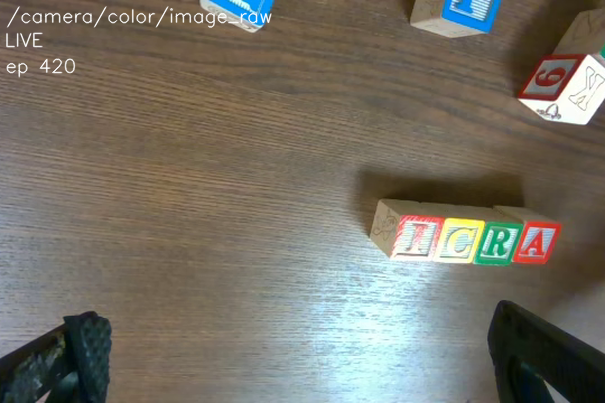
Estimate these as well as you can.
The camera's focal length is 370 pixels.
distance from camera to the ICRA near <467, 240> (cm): 23
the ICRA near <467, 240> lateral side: right
